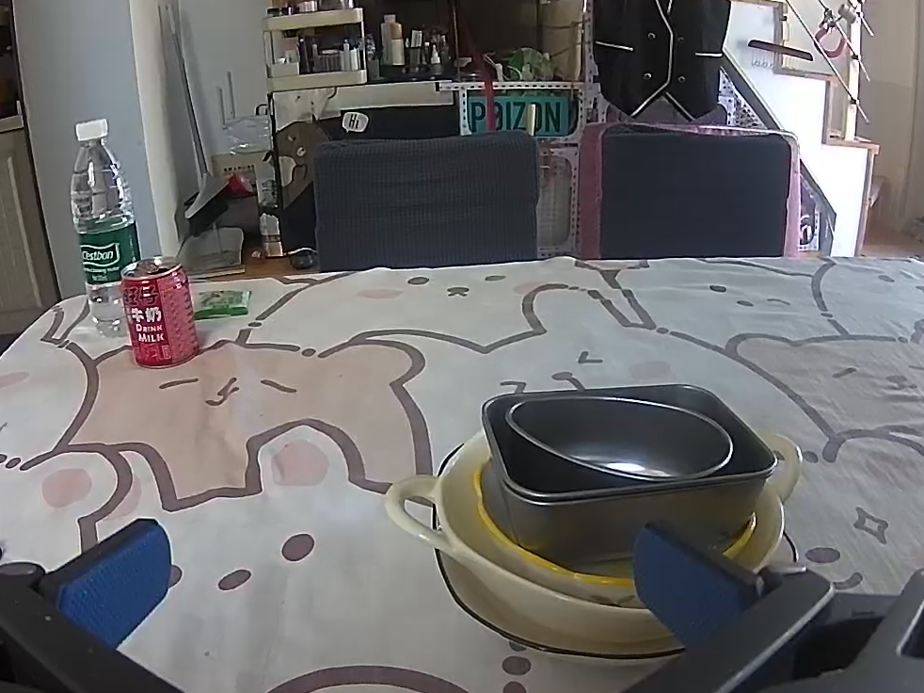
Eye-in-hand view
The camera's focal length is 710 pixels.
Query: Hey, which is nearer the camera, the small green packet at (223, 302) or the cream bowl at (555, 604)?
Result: the cream bowl
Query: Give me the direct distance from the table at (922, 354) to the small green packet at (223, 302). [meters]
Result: 0.764 m
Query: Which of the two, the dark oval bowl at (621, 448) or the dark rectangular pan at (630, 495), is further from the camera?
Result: the dark oval bowl
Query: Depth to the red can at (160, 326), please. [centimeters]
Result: 62.6 cm
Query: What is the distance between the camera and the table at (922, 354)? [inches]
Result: 22.9 in
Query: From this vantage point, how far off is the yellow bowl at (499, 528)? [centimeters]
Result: 32.0 cm
